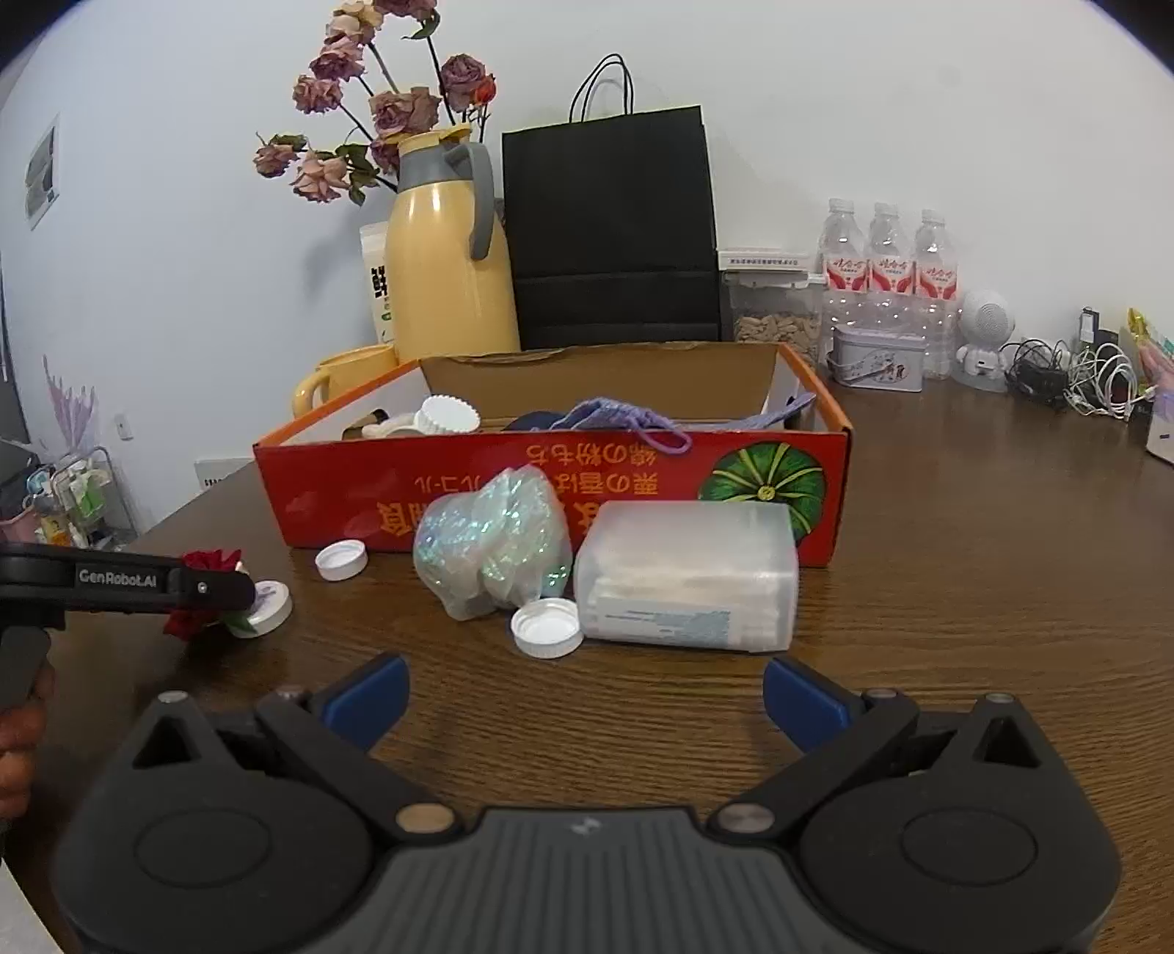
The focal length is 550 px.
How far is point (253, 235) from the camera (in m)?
0.791
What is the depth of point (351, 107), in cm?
63.3
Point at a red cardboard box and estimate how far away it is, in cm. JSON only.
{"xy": [332, 488], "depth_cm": 28.3}
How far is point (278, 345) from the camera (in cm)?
89.2
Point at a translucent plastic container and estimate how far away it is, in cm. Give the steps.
Pixel: (706, 574)
Edges: (574, 575), (797, 577)
Size in pixels = √((797 - 574)² + (577 - 575)²) = 223 px
Physical size ≈ 8.3 cm
Distance from the camera = focal length · physical size / size in pixels = 550 · 8.3 / 223 = 20.5 cm
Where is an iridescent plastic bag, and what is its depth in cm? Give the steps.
Pixel: (495, 548)
Edges: (414, 564), (566, 523)
Size in pixels = √((566 - 414)² + (564 - 523)²) = 157 px
Physical size ≈ 6.6 cm
Distance from the camera = focal length · physical size / size in pixels = 550 · 6.6 / 157 = 23.1 cm
